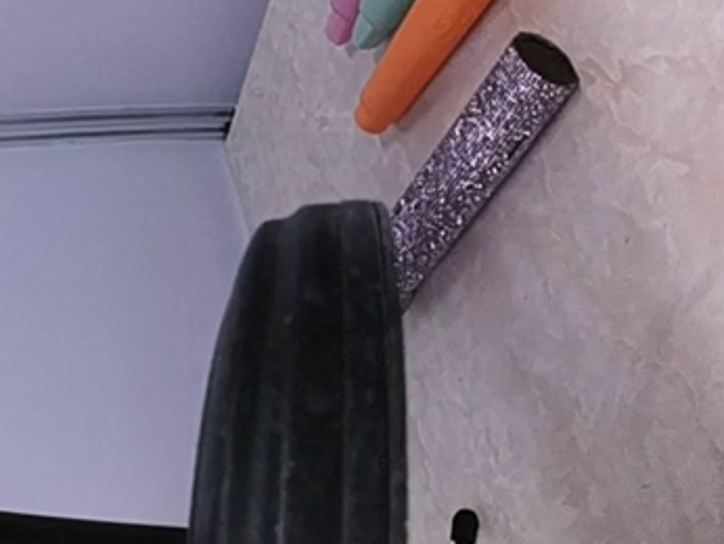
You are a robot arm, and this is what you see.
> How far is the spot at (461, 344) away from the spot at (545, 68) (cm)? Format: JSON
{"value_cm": 18.6}
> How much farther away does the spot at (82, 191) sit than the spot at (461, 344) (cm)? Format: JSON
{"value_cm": 36.3}
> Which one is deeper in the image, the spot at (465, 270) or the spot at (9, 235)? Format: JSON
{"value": "spot at (9, 235)"}
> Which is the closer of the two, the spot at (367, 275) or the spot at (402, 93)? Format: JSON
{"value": "spot at (367, 275)"}
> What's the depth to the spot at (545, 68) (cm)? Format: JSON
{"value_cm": 33.1}
